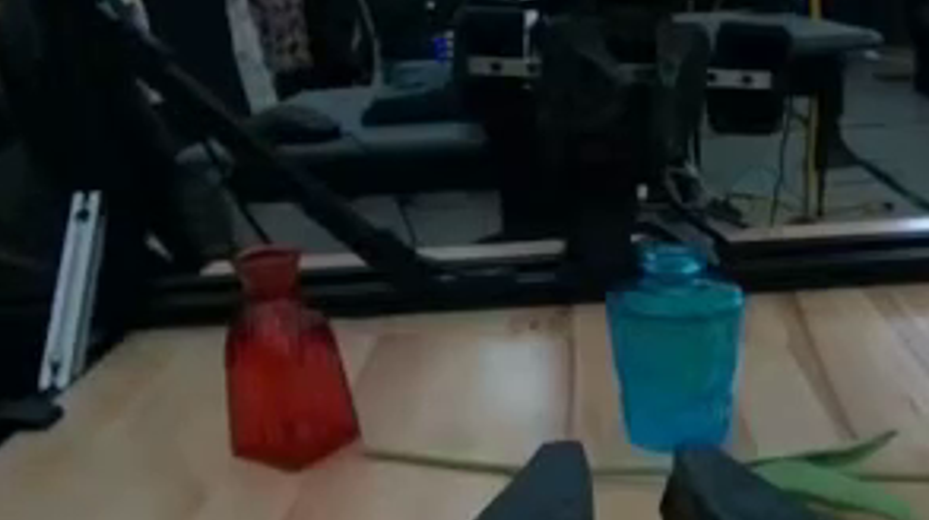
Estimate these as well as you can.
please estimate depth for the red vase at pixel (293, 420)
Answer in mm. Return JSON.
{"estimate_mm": 530}
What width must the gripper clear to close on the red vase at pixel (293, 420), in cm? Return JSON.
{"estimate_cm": 5.7}
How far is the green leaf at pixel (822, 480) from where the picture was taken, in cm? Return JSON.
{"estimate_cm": 46.6}
